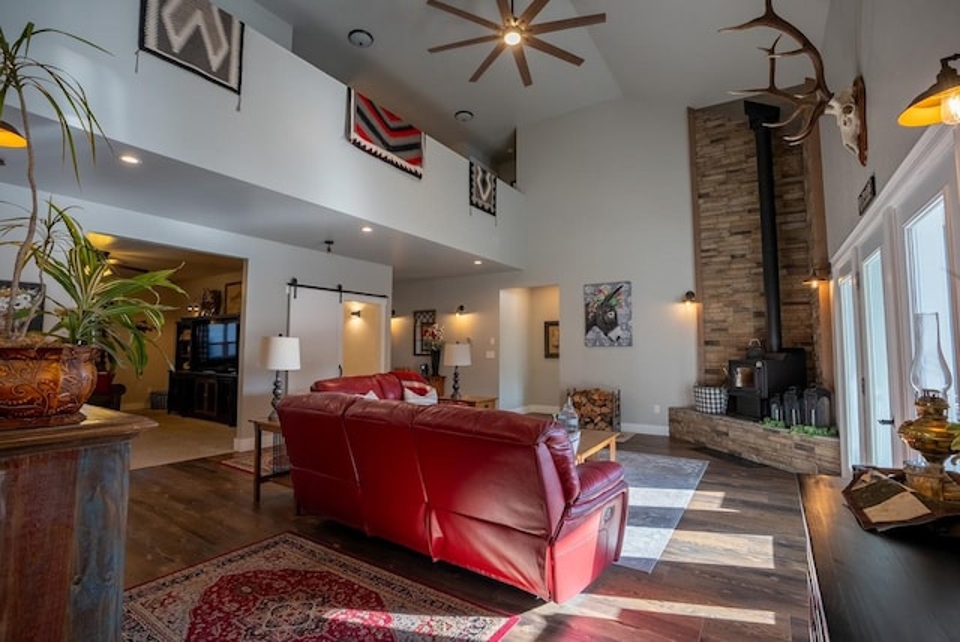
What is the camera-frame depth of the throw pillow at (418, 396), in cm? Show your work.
Opposite edges: (403, 396), (437, 396)
True size across the line of sight: about 38.0 cm
Size in pixels = 437 - 403 = 34 px
Focal length: about 460 px
Distance = focal length * true size / size in pixels = 460 * 38.0 / 34 = 514.1 cm
